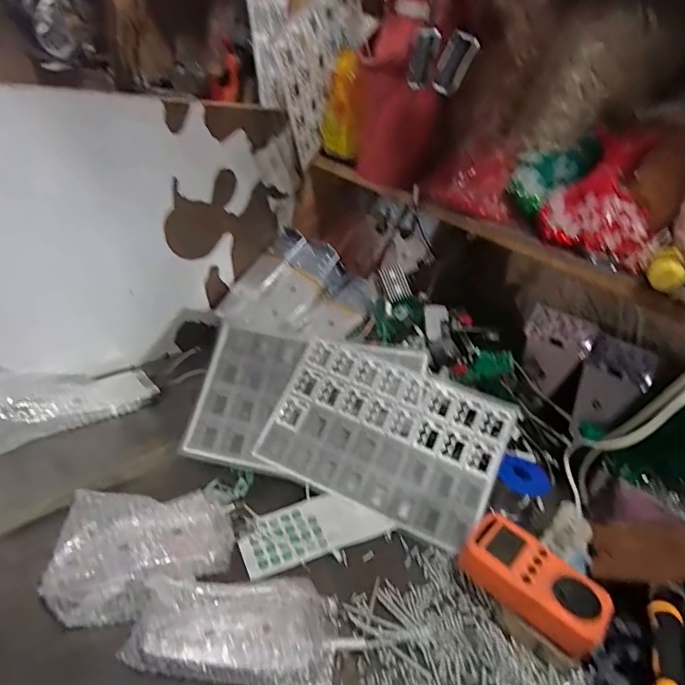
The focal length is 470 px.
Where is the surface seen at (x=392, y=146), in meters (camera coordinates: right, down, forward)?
(0.060, -0.236, 0.568)

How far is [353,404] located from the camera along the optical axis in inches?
22.64

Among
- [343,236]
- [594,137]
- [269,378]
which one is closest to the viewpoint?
[594,137]

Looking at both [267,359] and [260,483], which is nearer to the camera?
[260,483]

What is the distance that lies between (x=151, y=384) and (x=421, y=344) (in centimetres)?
36.1

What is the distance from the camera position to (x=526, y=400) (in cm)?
61.8

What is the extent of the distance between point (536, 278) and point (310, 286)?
0.354 m

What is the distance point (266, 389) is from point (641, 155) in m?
0.471

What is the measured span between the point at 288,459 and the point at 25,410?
294 mm

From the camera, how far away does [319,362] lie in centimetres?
59.3

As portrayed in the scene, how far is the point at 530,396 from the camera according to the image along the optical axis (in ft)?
2.022

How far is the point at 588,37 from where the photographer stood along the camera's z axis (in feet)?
1.595

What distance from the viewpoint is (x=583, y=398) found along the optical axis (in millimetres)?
583

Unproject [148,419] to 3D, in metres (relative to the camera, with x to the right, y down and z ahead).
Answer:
(-0.252, 0.099, 0.613)

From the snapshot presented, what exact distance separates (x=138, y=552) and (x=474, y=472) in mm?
353

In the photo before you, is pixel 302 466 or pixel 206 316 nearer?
pixel 302 466

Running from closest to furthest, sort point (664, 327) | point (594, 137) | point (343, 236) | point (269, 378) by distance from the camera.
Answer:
point (594, 137) < point (269, 378) < point (664, 327) < point (343, 236)

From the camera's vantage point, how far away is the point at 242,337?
60.0cm

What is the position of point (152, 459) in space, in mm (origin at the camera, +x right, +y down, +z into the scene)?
(-219, 134, 546)

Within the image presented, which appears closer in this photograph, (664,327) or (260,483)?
(260,483)

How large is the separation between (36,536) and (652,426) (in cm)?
56.1

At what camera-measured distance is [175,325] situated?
0.705 meters

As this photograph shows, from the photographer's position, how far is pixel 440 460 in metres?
0.544
